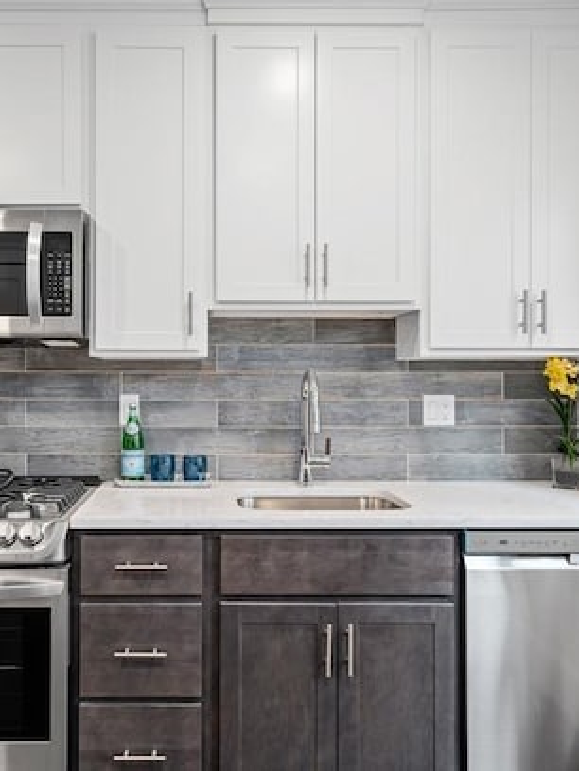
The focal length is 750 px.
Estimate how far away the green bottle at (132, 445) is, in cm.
267.6
